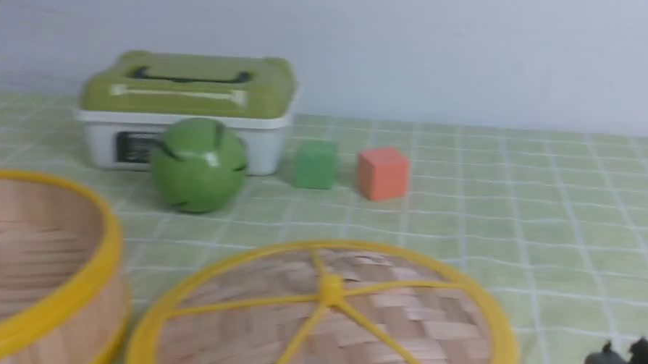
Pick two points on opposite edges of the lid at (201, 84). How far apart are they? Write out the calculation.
Physical size ≈ 18.7 cm
Edge pixels: (90, 79), (295, 89)
Size in the image = √((295 - 90)² + (89 - 79)²) = 205 px
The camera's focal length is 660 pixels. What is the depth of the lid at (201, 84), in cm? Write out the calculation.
Depth = focal length × physical size / size in the image = 660 × 18.7 / 205 = 60.2 cm
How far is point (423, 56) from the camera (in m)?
0.752
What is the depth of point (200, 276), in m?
0.436
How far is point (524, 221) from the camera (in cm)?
55.6
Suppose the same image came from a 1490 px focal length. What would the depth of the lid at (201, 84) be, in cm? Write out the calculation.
Depth = focal length × physical size / size in the image = 1490 × 18.7 / 205 = 135.9 cm
